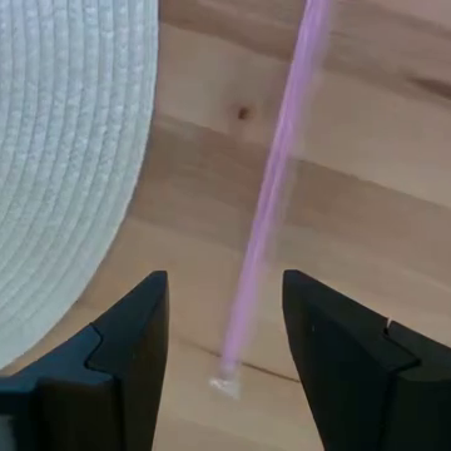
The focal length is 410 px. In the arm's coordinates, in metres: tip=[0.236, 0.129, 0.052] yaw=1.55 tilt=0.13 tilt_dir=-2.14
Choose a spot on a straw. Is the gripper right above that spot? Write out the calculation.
Straw: pixel (267, 214)
Spot straight below the gripper: (238, 224)
Gap right in the image ≈ 0.012 m
Gap up in the image ≈ 0.004 m
Image right, in the arm's axes = (cos(yaw), sin(yaw)) = (cos(1.55), sin(1.55)) = (0.021, 1.000)
Image up, in the arm's axes = (-sin(yaw), cos(yaw)) = (-1.000, 0.021)
Move = gap right × image right + gap up × image up = 0.012 × (0.021, 1.000) + 0.004 × (-1.000, 0.021) = (-0.004, 0.012) m
New position = tip + move = (0.236, 0.129) + (-0.004, 0.012) = (0.232, 0.141) m
Distance to move = √((-0.004)² + 0.012²) = 0.013 m
Lined up (within 0.02 m)? 0.013 < 0.02, so yes
